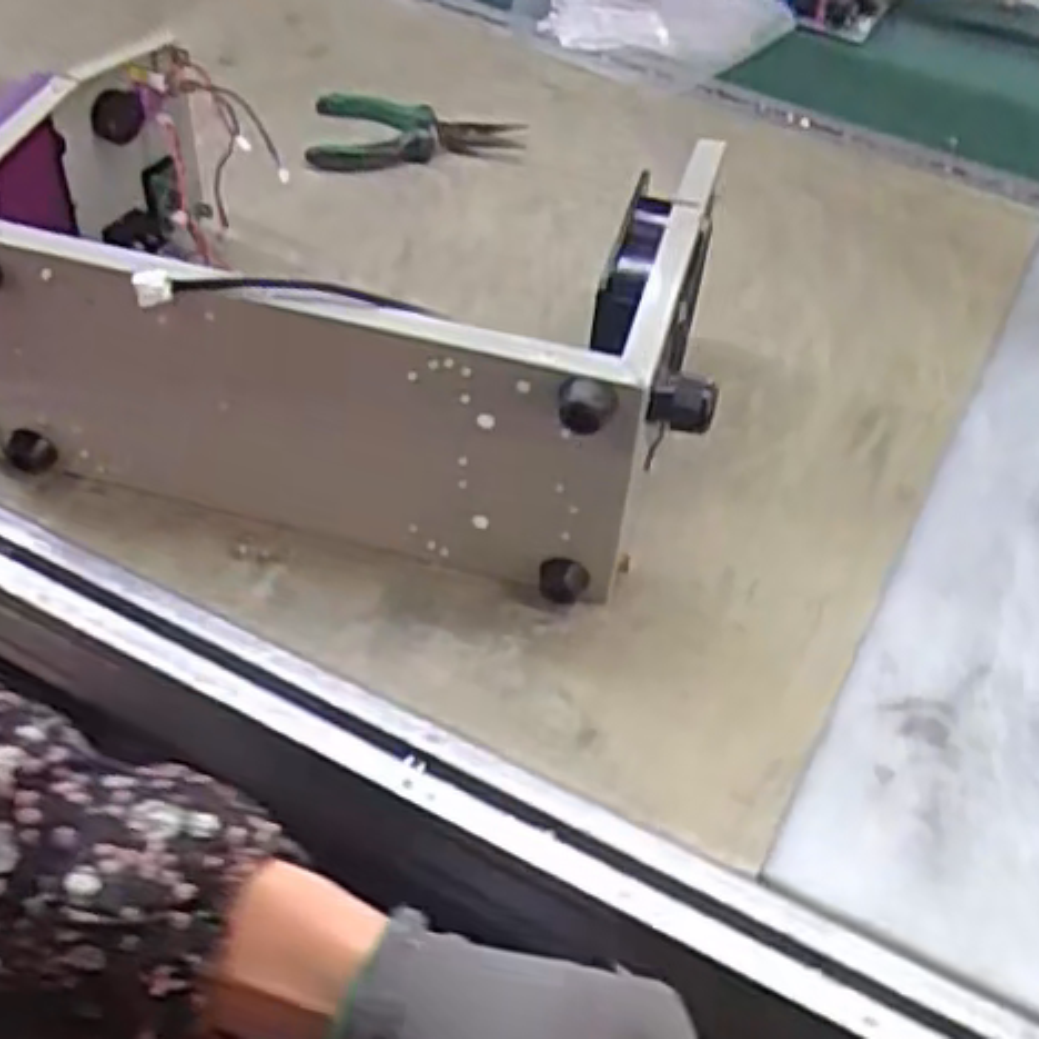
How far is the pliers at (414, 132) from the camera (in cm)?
88.7
